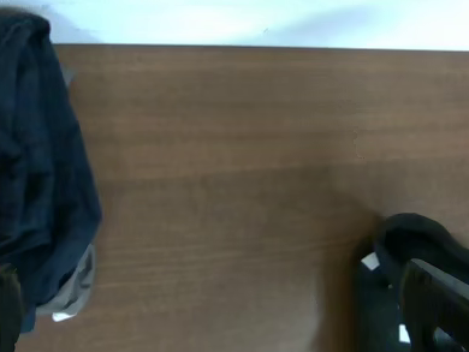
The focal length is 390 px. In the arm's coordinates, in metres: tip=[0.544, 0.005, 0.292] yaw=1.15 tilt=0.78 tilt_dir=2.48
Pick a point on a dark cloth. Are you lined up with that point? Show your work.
Dark cloth: pixel (27, 227)
Where the gripper would land if lowered straight down: (139, 267)
Gap right in the picture ≈ -0.091 m
Gap up in the picture ≈ 0.029 m
Picture right, in the arm's axes = (cos(yaw), sin(yaw)) = (cos(1.15), sin(1.15)) = (0.408, 0.913)
Picture up, in the arm's axes = (-sin(yaw), cos(yaw)) = (-0.913, 0.408)
Move = gap right · picture right + gap up · picture up = -0.091 · (0.408, 0.913) + 0.029 · (-0.913, 0.408) = (-0.064, -0.071) m
Target = tip + move = (0.544, 0.005) + (-0.064, -0.071) = (0.480, -0.066) m
Length of the move = √((-0.064)² + (-0.071)²) = 0.096 m
Lined up (within 0.02 m)? 0.096 ≥ 0.02, so no
